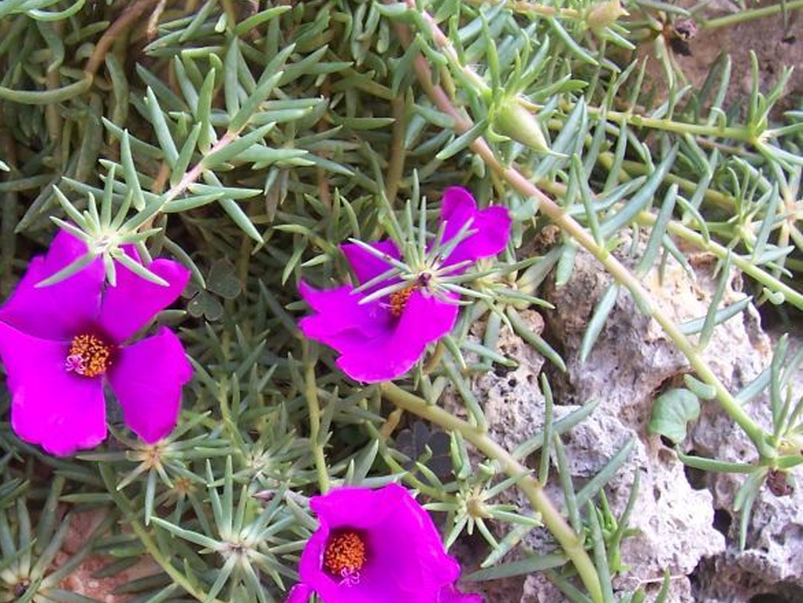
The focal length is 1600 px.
(1) Between the magenta flower at (89, 351) and the weathered rock at (658, 480), how far is it?
(a) 6.4 cm
(b) 13.9 cm
Solution: b
